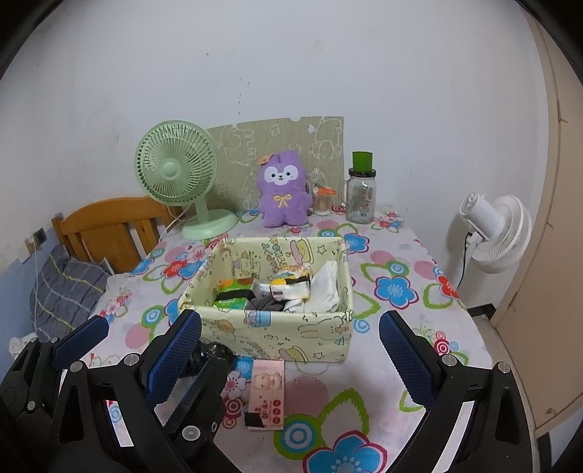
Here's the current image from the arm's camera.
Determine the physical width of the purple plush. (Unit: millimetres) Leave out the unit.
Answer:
125
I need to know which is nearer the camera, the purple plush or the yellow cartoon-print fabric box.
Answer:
yellow cartoon-print fabric box
